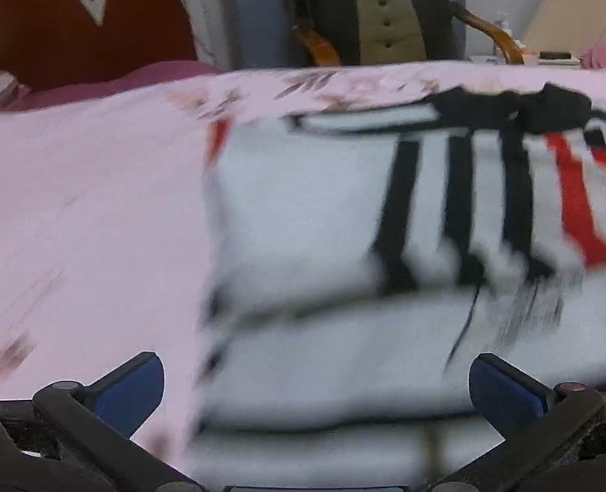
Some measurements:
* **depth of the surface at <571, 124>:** 34.4 cm
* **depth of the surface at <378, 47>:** 128.7 cm
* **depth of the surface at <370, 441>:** 17.5 cm
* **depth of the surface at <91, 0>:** 139.5 cm
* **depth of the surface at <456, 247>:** 25.1 cm
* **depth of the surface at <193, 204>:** 30.6 cm
